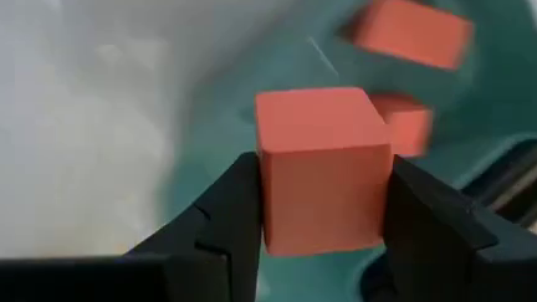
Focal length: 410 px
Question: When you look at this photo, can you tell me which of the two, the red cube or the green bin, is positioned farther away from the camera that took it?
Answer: The green bin is the more distant one.

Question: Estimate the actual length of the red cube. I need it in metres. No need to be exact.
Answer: I make the red cube about 0.04m.

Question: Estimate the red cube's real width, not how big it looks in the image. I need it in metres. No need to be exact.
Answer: Roughly 0.03m.

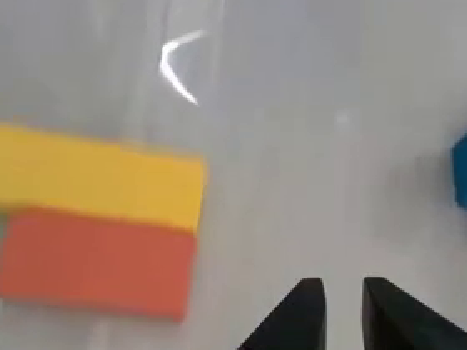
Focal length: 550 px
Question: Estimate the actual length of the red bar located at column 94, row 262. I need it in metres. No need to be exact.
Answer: I make the red bar located at column 94, row 262 about 0.06m.

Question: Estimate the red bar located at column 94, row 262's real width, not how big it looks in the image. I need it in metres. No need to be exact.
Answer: Roughly 0.03m.

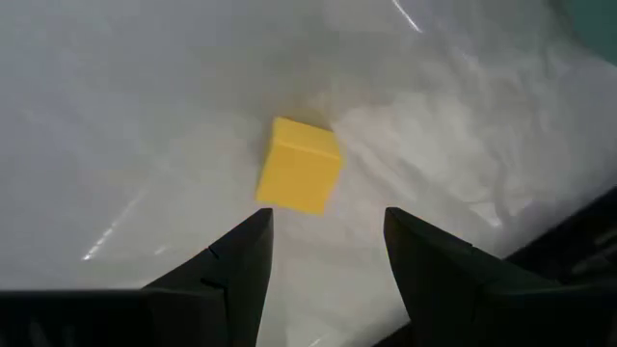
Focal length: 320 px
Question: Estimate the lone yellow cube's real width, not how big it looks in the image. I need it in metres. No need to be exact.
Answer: Roughly 0.03m.

